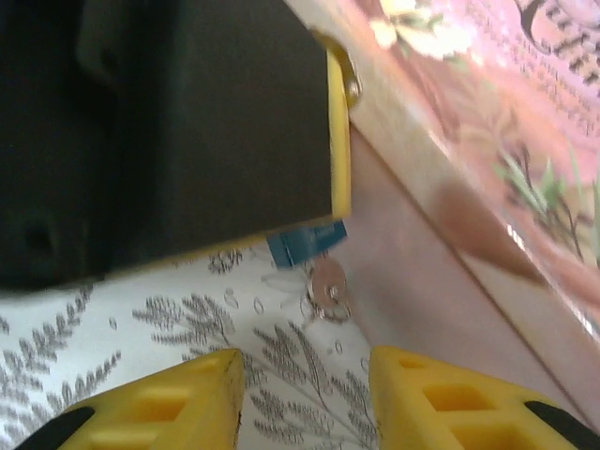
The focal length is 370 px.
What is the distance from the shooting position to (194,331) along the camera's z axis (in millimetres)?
127

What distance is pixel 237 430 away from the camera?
0.292 ft

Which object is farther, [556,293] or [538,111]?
[538,111]

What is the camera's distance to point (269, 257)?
146mm

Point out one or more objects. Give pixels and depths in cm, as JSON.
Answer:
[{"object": "silvery key", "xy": [328, 286], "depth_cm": 10.5}]

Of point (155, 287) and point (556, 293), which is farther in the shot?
point (155, 287)

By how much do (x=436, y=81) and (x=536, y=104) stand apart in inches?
1.25

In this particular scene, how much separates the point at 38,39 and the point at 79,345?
0.101 meters

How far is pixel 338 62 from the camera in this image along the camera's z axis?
0.278 feet

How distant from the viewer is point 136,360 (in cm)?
11.7

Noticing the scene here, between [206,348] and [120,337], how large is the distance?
1.10 inches

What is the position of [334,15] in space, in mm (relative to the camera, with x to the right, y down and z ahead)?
(7, -48, 83)

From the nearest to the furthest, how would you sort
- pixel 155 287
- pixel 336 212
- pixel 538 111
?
pixel 336 212, pixel 538 111, pixel 155 287

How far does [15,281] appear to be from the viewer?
37mm

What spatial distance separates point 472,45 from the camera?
0.314 feet

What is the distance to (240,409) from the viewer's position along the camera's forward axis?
0.091 meters

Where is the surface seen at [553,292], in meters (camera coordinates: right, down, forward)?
(0.050, 0.014, 0.072)
